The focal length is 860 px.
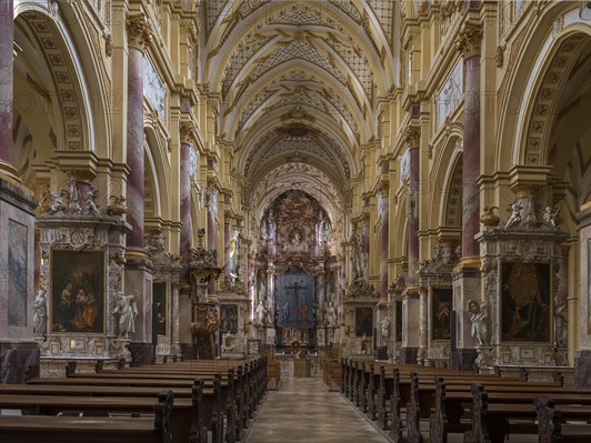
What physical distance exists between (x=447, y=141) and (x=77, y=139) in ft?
33.7

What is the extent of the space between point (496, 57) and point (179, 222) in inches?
422

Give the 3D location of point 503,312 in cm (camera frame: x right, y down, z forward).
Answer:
(385, 168, 1577)

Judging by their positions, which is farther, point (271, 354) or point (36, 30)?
point (271, 354)

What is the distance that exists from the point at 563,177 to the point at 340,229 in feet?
144

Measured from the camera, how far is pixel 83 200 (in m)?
15.6

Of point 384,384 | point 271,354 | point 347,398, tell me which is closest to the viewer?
point 384,384

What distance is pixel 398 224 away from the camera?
106 ft

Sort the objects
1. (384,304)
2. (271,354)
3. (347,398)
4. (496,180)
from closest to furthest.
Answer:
(496,180), (347,398), (384,304), (271,354)

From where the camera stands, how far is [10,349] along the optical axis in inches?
370

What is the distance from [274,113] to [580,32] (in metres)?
35.4

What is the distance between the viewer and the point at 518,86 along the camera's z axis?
54.7 ft

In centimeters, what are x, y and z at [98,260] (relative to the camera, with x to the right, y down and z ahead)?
(-345, 68, 1497)

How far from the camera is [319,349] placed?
195ft

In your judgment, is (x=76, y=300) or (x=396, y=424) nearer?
(x=396, y=424)

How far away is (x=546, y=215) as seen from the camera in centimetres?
1604

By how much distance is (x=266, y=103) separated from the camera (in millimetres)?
46384

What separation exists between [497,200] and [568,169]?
7.76 metres

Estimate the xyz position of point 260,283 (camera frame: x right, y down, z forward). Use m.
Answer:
(-2.70, 4.80, 65.95)

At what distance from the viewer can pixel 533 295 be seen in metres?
15.8

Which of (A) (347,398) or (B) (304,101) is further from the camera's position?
(B) (304,101)

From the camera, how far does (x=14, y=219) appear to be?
9665 millimetres

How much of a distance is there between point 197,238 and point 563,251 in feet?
44.6
